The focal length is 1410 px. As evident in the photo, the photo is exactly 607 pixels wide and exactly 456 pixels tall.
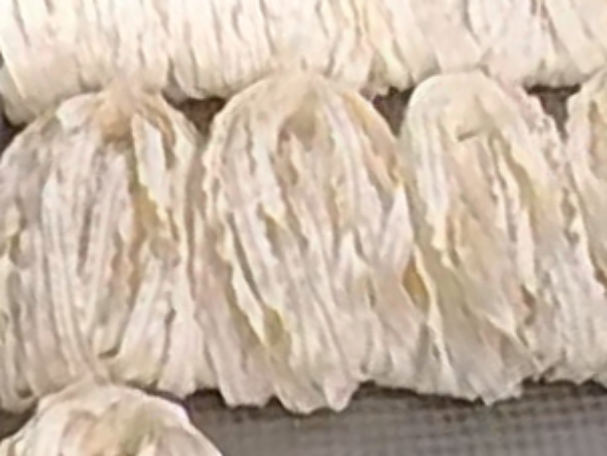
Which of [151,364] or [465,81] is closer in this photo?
[151,364]

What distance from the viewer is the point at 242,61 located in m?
0.603

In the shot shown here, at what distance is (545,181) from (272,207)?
0.363 feet

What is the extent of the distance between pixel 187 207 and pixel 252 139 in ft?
0.155

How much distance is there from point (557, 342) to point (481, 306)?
3.0 cm

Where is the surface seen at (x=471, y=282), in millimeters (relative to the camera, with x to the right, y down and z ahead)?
(61, 20, 521)

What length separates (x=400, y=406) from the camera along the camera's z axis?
1.706 ft

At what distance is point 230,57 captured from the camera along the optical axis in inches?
23.76

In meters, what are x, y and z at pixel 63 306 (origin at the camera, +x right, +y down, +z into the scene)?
(-0.087, 0.029, 0.511)

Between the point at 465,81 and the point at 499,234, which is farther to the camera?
the point at 465,81

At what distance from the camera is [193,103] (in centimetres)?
59.4

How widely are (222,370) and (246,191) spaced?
0.254 ft

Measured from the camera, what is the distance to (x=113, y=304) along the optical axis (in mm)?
514

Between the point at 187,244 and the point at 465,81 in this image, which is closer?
the point at 187,244

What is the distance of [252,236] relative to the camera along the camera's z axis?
1.758 feet

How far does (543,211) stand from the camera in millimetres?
551

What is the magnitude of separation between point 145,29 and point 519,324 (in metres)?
0.211

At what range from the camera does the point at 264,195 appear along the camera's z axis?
0.550 m

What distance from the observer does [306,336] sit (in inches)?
19.96

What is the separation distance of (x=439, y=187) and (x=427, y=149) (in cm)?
2.3

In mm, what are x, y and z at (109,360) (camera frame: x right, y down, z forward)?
(-69, 47, 498)
